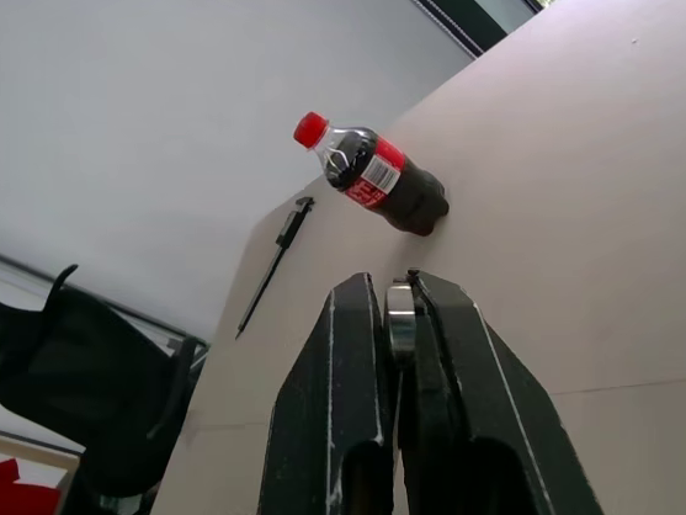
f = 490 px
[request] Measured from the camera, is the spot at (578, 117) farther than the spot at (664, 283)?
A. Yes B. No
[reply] A
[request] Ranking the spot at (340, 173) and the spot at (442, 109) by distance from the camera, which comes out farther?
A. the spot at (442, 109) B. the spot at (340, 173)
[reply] A
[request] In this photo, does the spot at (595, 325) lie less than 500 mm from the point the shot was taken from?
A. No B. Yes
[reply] B
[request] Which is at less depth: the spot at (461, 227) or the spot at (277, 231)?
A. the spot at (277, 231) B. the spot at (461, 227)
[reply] B
